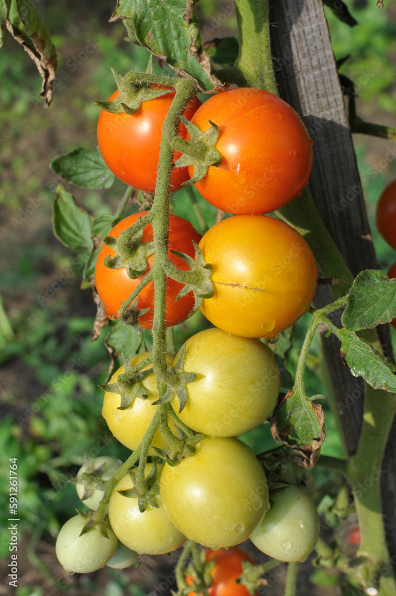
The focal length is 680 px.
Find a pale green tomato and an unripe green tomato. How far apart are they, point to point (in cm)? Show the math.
Pale green tomato: pixel (228, 383), depth ≈ 26.8 cm
Unripe green tomato: pixel (216, 493), depth ≈ 26.3 cm
Offset in the image plane ≈ 4.2 cm
Depth offset = 26.8 − 26.3 = 0.5 cm
Distance = √(offset in the image plane² + depth offset²) = √(4.2² + 0.5²) = 4.2 cm
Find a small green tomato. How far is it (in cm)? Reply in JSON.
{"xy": [288, 526], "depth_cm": 29.3}
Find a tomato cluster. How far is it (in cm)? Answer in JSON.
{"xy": [210, 357], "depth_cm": 27.2}
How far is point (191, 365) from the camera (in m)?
0.27
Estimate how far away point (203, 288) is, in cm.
26.8
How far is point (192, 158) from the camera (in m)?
0.27
